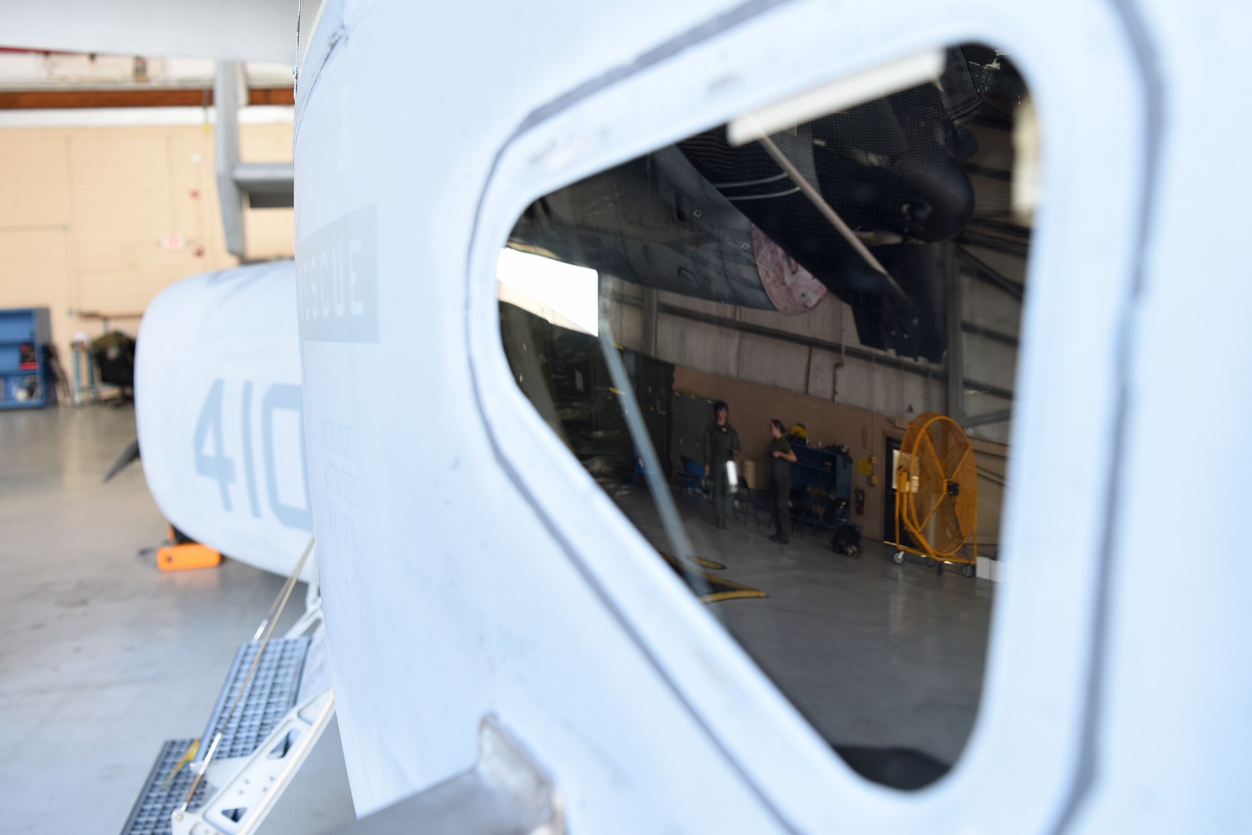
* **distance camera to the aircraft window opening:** 80 cm.
